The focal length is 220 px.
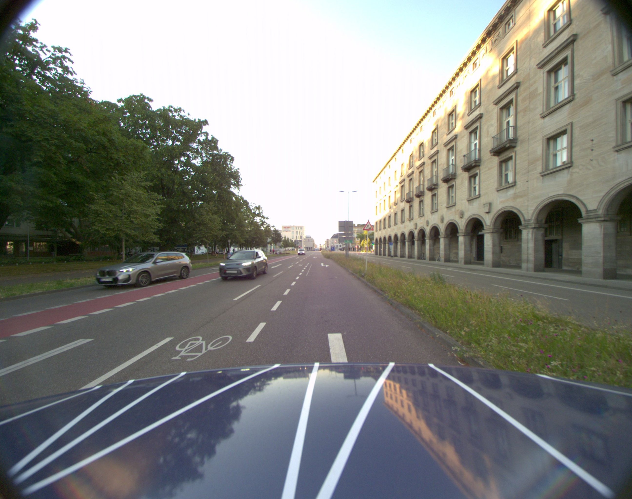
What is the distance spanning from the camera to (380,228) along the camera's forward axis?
54379 millimetres

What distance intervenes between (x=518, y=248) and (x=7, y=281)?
35900 mm

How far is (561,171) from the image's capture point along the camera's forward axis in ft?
43.7

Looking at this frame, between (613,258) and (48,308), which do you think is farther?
(613,258)

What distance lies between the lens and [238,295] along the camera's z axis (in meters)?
8.42

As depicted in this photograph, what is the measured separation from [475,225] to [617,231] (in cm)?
1213

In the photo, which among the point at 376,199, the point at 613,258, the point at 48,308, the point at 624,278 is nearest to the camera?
the point at 48,308

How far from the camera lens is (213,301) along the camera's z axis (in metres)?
7.55

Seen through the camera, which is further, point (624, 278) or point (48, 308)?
point (624, 278)

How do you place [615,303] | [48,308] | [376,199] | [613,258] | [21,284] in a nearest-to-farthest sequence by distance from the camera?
[48,308] < [615,303] < [21,284] < [613,258] < [376,199]

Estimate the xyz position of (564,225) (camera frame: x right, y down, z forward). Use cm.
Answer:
(1831, -198, 1647)

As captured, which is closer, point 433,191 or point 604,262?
point 604,262

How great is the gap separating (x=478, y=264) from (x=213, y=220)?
2830 cm

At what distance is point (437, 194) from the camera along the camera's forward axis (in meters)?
27.7

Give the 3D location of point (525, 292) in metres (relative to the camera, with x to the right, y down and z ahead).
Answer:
(8.44, 1.65, 8.98)

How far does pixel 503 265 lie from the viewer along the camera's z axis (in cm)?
2101

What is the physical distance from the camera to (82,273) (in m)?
15.4

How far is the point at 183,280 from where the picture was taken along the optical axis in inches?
496

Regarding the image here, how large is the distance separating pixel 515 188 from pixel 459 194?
22.4 ft

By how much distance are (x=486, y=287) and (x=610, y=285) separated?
6008 millimetres

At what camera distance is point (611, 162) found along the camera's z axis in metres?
11.1

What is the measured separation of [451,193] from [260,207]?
47461 millimetres

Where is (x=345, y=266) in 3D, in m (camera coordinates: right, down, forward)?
(2.24, 1.16, 17.80)
